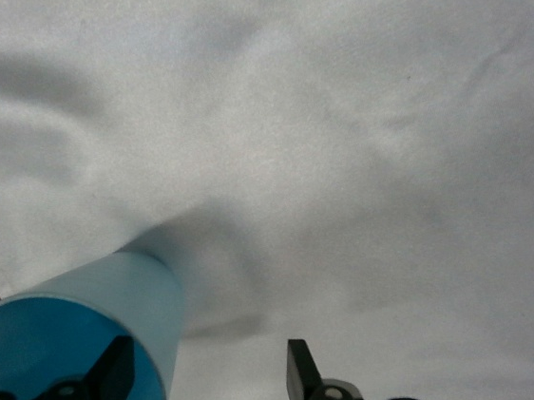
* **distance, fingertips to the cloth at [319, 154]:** 10.9 cm
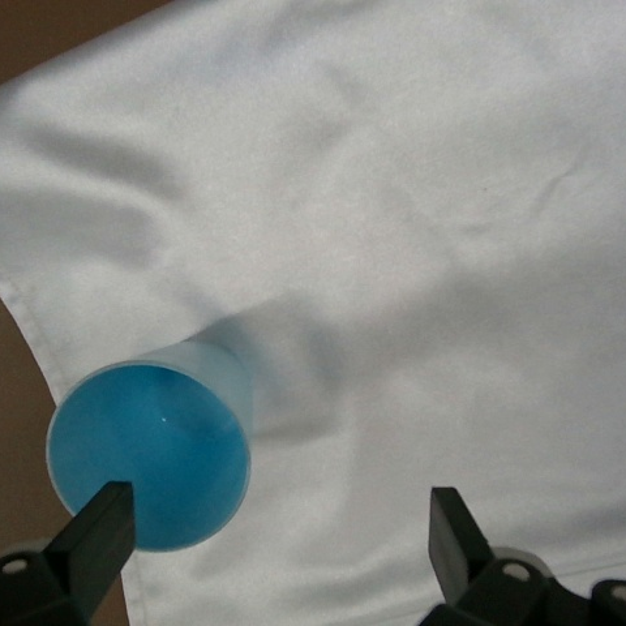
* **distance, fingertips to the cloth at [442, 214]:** 15.3 cm
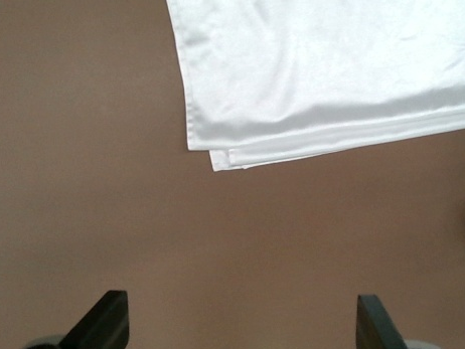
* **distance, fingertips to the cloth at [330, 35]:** 44.5 cm
